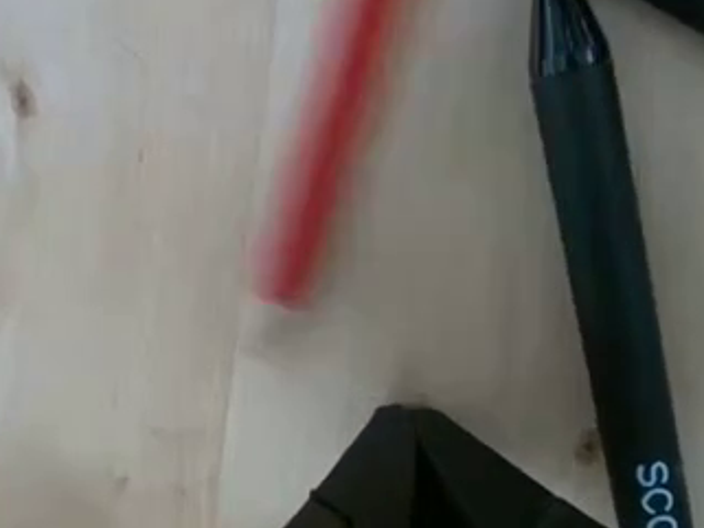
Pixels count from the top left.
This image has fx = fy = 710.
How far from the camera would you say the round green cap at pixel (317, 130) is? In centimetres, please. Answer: No round green cap in view, so I can't say.
From the camera, how far is the red pencil at pixel (334, 117)? In centimetres, please. Answer: 9.7 centimeters
I want to know how far the spot at pixel (619, 156) is from the camera. In centimetres, please. Answer: 8.7 centimeters
